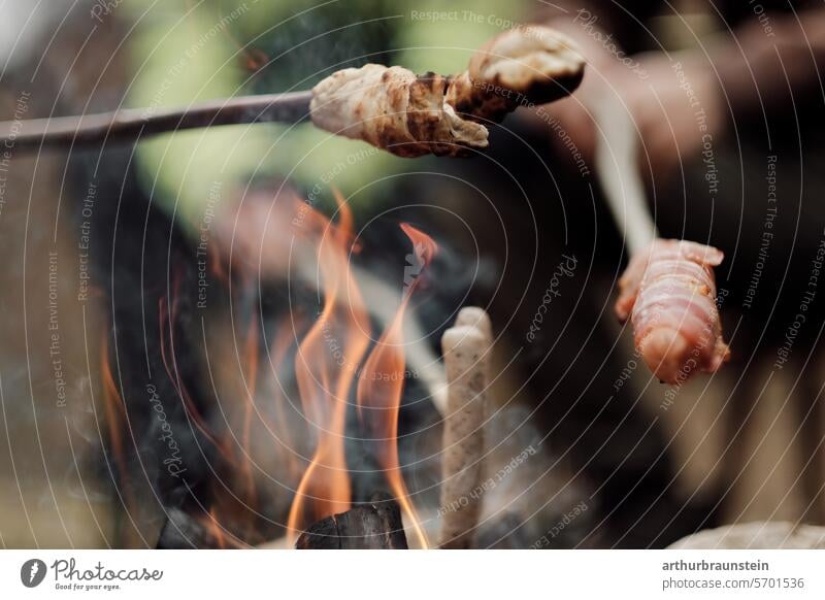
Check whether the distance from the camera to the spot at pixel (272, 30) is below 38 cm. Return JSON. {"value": false}
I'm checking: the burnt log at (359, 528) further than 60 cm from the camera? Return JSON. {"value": true}
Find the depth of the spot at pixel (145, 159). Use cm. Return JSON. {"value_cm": 84.9}
